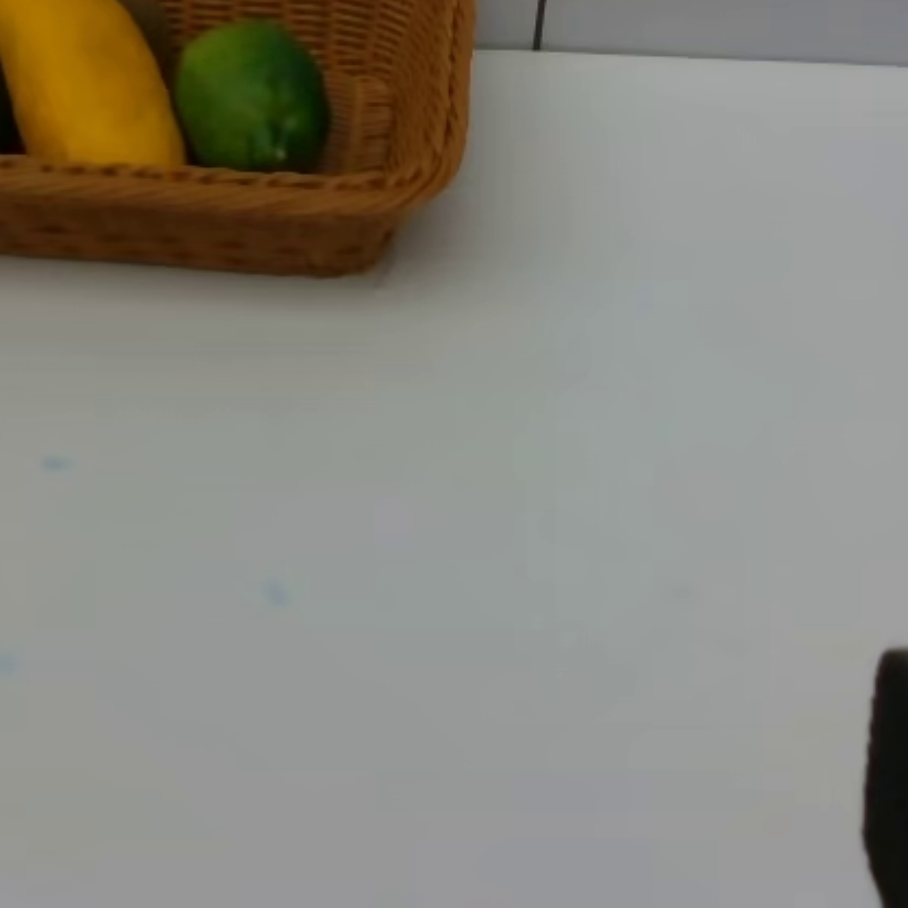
Estimate how much forward motion is left before the fingertips draw level with the yellow mango at (92, 101). Reply in plain English.
It's 42.2 centimetres.
What is the projected distance from the fingertips to the bright green round fruit at (251, 90) along the approach direction? Reply in plain English.
Approx. 43.0 centimetres.
Right or left: which way to slide the gripper toward the bright green round fruit at (251, 90)? Reply in plain English.
Left!
aligned with the yellow mango at (92, 101) within 4.8 centimetres?
No.
